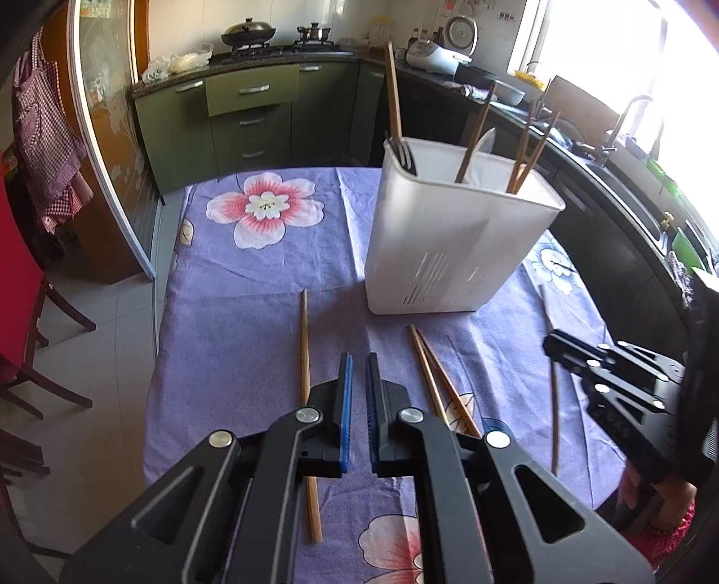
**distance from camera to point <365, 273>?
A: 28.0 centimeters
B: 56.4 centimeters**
A

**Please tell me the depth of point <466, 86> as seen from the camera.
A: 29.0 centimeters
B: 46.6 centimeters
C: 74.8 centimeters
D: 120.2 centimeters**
C

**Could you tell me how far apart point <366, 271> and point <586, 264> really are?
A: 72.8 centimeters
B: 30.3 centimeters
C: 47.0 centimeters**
A

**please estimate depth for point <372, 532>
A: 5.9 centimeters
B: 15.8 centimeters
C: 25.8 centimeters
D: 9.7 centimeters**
B

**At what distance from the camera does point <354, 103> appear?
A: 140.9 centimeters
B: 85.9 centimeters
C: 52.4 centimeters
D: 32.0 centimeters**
A

